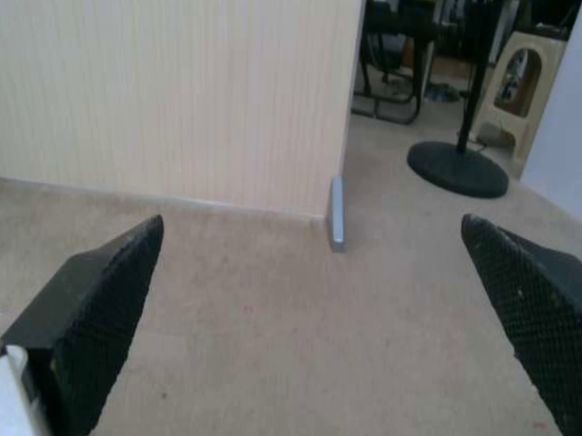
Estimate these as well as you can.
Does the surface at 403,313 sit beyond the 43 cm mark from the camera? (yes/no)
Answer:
Yes
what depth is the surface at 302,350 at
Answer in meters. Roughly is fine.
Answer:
It's 0.65 m away.
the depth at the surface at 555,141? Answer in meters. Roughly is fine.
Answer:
It's 1.27 m away.
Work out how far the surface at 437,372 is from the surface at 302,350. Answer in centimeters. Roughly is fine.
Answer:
Approximately 26 cm.
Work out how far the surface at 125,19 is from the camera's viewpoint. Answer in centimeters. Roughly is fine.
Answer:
The depth is 81 cm.
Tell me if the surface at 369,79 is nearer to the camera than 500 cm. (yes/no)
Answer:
Yes
